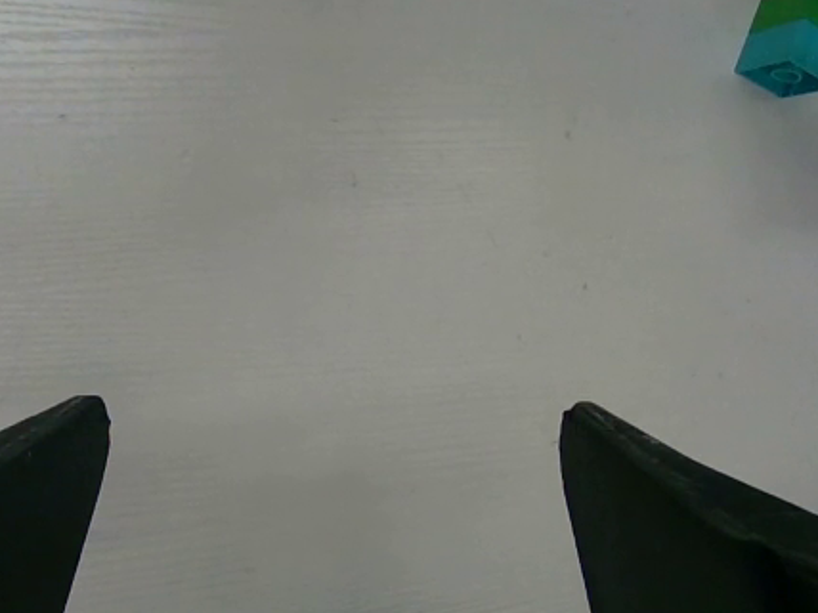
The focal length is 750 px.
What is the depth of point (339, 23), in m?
0.293
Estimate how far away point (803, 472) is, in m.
0.393
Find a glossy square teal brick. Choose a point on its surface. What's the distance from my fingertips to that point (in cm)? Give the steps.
Where the fingertips would meet: at (327, 415), depth ≈ 14.9 cm
Glossy square teal brick: at (794, 60), depth ≈ 32.0 cm
Ahead = object depth - fingertip depth = 32.0 - 14.9 = 17.1 cm
Right of the fingertips ≈ 19.6 cm
Down from the fingertips ≈ -13.4 cm
Straight-line distance = √(ahead² + right² + down²) = √(17.1² + 19.6² + (-13.4)²) = 29.3 cm
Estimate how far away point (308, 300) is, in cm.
30.4
